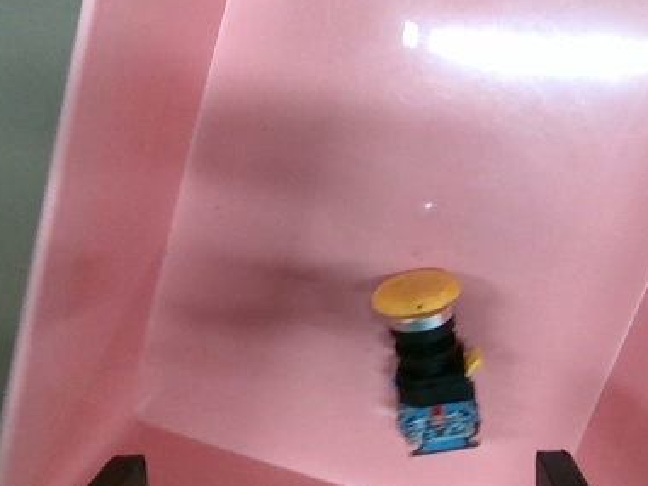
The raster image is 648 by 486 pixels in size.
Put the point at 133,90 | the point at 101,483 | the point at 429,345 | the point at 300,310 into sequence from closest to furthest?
the point at 101,483, the point at 133,90, the point at 429,345, the point at 300,310

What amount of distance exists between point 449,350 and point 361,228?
2.66 inches

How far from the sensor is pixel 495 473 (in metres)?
0.322

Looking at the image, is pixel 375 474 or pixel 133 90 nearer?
pixel 133 90

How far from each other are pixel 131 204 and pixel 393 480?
0.187m

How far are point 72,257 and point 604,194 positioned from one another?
8.45 inches

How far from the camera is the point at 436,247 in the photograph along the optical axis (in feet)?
0.977

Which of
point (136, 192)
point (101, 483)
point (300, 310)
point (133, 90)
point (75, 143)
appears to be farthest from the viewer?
point (300, 310)

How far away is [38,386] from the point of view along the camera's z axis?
0.236 metres

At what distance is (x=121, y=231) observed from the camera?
26.0 cm

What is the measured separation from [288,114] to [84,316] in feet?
0.387

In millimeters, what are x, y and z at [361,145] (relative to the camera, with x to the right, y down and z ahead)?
(17, -43, 291)

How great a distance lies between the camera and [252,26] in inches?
11.20

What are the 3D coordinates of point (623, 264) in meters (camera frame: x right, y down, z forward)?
(0.135, 0.010, 0.286)

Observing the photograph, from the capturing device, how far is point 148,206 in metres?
0.278

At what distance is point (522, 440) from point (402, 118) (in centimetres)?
16.7

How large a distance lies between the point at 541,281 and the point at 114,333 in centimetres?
18.8

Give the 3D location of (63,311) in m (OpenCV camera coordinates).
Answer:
(-0.089, 0.024, 0.235)

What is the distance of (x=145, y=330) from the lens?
1.072 ft

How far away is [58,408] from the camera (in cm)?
25.7

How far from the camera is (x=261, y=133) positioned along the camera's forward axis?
11.67 inches

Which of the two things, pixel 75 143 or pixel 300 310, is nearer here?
pixel 75 143
